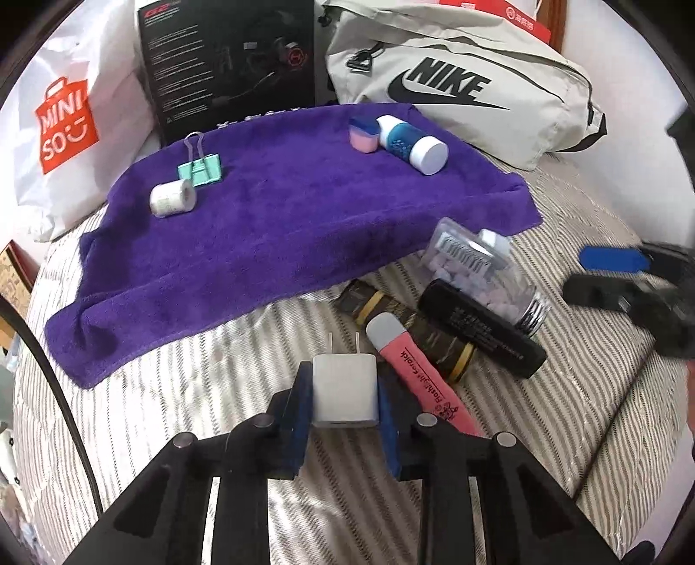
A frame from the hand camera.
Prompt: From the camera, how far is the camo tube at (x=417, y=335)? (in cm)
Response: About 12.7 cm from the camera.

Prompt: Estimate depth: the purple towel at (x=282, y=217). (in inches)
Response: That's 7.1 in.

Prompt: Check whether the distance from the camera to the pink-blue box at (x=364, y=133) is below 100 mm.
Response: No.

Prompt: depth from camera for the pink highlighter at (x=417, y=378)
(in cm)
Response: 10.9 cm.

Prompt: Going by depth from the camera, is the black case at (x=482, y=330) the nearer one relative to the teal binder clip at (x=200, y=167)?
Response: Yes.

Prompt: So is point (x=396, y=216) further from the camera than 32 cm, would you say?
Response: No.

